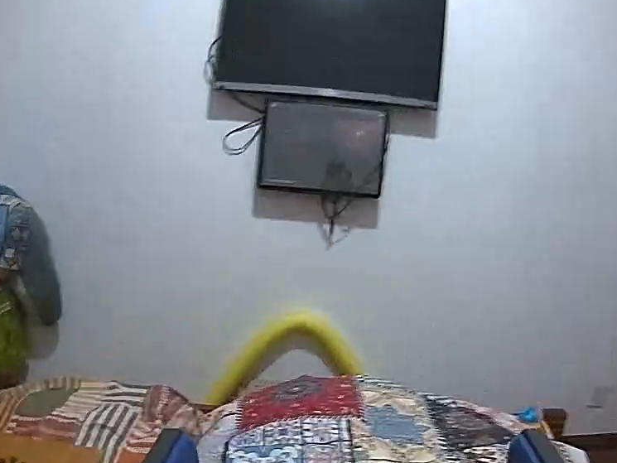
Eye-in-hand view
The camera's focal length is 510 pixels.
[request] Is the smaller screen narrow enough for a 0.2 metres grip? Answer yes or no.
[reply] no
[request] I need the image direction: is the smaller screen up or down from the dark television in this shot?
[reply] down
